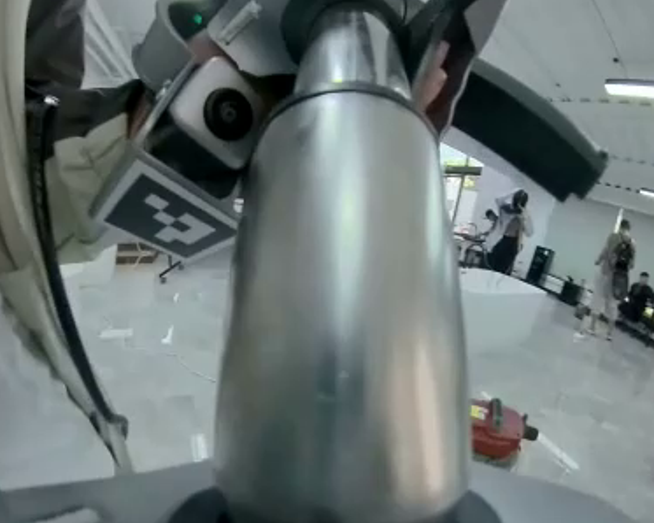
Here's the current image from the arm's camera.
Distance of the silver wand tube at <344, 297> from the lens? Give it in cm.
Around 5.6 centimetres
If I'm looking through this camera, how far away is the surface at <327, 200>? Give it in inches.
Around 2.6 inches
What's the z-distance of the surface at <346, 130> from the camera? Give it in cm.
Around 7.4 centimetres
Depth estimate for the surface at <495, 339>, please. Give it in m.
Around 2.023 metres
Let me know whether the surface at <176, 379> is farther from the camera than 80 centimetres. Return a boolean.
True
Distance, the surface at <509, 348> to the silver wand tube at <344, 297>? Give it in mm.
Around 2834 millimetres
